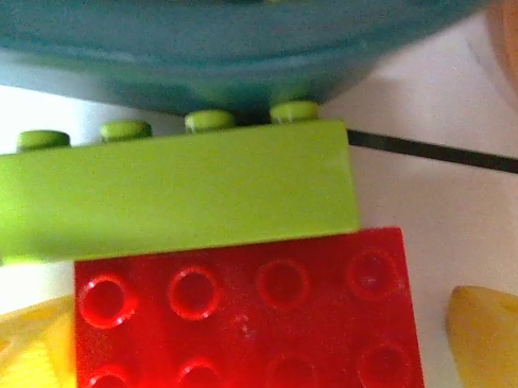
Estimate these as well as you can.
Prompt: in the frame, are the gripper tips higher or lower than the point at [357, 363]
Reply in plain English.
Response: In the frame, the gripper tips appear higher than the point at [357, 363].

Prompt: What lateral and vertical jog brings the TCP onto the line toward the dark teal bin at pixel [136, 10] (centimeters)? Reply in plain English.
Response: Aiming the tool tip at the dark teal bin without moving forward requires 1.4 cm to the left and 6.7 cm up.

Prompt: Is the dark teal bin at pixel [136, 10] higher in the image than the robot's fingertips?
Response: Yes.

